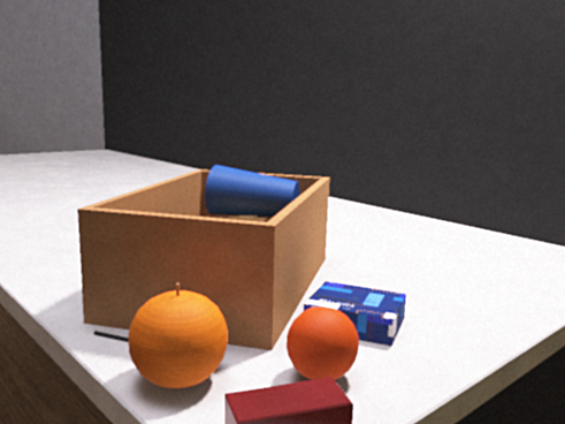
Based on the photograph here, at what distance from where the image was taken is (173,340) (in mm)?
399

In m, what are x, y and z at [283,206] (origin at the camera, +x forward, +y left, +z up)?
(0.672, -0.001, 0.006)

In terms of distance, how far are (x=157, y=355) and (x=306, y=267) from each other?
0.273m

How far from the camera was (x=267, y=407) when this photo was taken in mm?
359

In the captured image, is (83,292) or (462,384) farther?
(83,292)

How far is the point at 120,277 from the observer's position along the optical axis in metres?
0.524

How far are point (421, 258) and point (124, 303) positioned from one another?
0.452 meters

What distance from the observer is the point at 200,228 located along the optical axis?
0.492 meters

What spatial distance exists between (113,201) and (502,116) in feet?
2.250

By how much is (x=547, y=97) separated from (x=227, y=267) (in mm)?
655

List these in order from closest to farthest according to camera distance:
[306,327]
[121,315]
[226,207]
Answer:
[306,327]
[121,315]
[226,207]

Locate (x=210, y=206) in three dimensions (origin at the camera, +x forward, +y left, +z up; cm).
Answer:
(69.1, 9.4, 0.7)

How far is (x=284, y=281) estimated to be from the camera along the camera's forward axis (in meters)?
0.530

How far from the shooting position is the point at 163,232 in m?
0.502

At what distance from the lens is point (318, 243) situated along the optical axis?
0.706 metres

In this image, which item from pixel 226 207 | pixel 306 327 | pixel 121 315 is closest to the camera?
pixel 306 327

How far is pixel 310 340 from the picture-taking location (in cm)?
42.3

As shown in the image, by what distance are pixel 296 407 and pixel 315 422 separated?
1.7cm

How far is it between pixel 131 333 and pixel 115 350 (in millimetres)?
89

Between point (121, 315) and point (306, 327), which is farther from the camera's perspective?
point (121, 315)

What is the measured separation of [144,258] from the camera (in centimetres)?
51.3

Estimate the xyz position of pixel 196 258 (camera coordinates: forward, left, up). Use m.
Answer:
(0.499, 0.081, -0.044)
